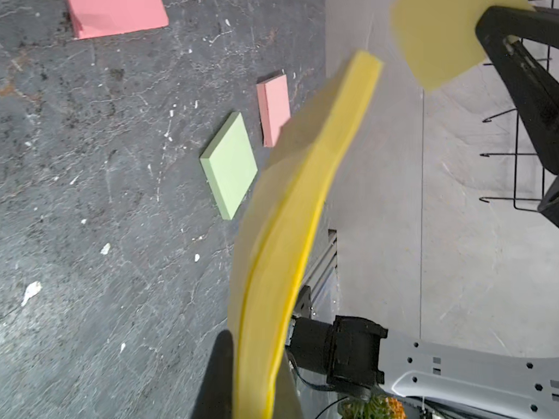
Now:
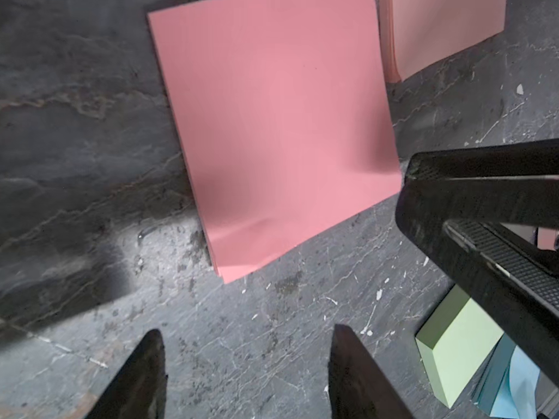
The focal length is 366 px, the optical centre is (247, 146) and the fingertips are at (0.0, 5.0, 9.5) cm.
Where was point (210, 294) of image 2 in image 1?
[75, 55]
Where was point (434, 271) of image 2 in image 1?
[202, 115]
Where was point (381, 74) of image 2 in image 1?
out of view
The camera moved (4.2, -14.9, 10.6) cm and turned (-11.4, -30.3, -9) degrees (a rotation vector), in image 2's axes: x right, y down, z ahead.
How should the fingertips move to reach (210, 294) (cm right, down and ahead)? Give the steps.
In image 1: (75, 55)
Lens distortion: small
With the camera's turn undone = (75, 55) rotated by (11.4, 30.3, 9) degrees = (297, -28)
Disparity in y = -28 − 294 = -322 px
Pixels from centre = -28 − 146 = -174 px
Depth = (focal length × move down − pixels from centre × move ahead) / disparity = (366 × (-14.9) − (-174) × 10.6) / (-322) = (-5453.4 − (-1844.4)) / (-322) = -3609 / (-322) = 11.2 cm
Right of the camera ≈ -1.1 cm
Down from the camera ≈ 4.2 cm
From the fingertips = (right, down, depth) − fingertips = (-1.1, 4.2, 11.2) − (0.0, 5.0, 9.5) = (-1.1, -0.8, 1.7) cm
If I closed now, would that point be between the fingertips? no
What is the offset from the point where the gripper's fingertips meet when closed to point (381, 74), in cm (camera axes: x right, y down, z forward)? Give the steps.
In image 1: out of view, so can't triangulate
Estimated depth ≈ 12.6 cm
Right of the camera ≈ 4.6 cm
Down from the camera ≈ -2.3 cm
From the fingertips = (right, down, depth) − fingertips = (4.6, -2.3, 12.6) − (0.0, 5.0, 9.5) = (4.6, -7.3, 3.1) cm
If I closed now, would that point be between the fingertips? no
